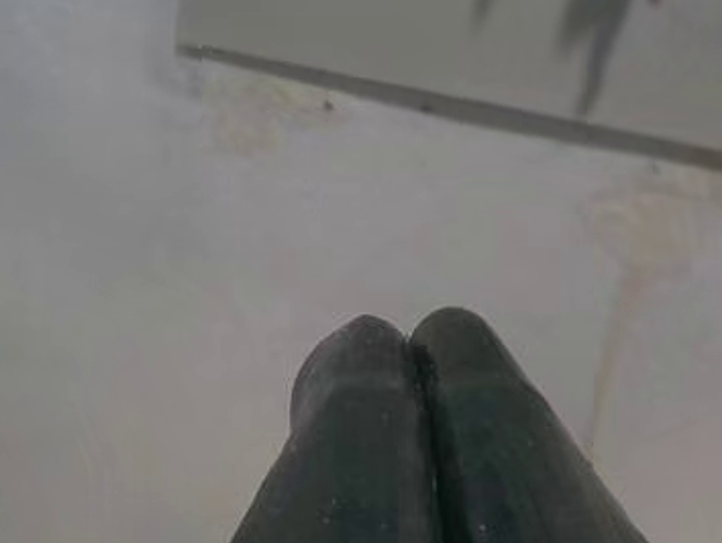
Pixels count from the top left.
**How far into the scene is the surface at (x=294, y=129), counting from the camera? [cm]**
Around 46.5 cm.

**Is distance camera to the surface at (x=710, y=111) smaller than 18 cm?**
Nope.

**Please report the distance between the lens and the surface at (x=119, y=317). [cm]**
Around 55.0 cm.

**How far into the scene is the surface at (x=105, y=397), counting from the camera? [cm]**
Around 57.8 cm.

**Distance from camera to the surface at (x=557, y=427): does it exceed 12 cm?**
Nope.

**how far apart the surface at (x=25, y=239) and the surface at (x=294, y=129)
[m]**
Around 0.219 m.

